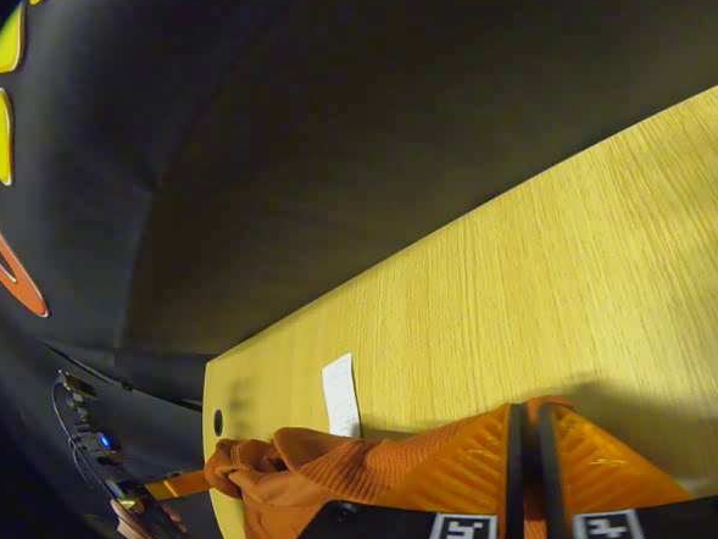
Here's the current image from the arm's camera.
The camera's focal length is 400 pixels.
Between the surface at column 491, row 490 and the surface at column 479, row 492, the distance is 0.3 centimetres.
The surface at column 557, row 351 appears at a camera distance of 18.6 centimetres.
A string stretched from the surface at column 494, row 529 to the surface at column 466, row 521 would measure 0.7 centimetres.
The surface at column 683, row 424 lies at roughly 11.6 centimetres from the camera.
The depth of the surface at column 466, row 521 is 6.9 centimetres.
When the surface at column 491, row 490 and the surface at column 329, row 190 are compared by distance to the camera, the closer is the surface at column 491, row 490.
